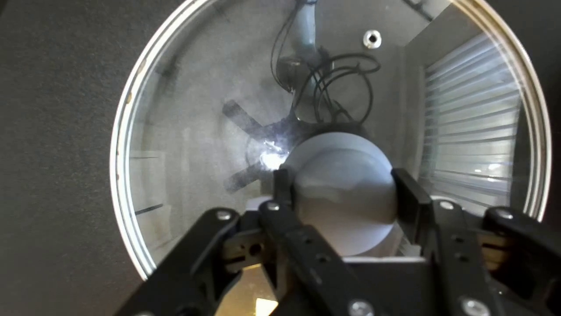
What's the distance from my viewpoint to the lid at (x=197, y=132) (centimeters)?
roughly 22.7 cm
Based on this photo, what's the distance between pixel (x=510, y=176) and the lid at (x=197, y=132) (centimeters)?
roughly 21.4 cm
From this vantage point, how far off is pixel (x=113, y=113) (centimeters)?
roughly 22.3 cm
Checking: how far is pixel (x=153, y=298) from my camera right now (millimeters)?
roughly 81 mm
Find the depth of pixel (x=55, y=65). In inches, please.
roughly 8.6 in
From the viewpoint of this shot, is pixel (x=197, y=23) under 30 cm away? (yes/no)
yes
